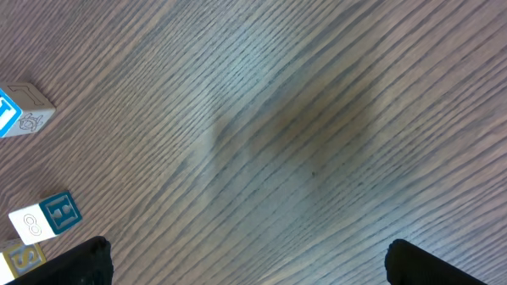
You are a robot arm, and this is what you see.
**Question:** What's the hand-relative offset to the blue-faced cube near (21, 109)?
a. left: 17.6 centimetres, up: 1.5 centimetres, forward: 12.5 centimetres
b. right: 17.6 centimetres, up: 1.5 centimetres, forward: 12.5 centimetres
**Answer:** a

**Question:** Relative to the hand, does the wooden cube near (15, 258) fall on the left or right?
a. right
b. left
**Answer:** b

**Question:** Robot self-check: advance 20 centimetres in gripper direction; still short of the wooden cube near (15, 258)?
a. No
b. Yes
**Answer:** a

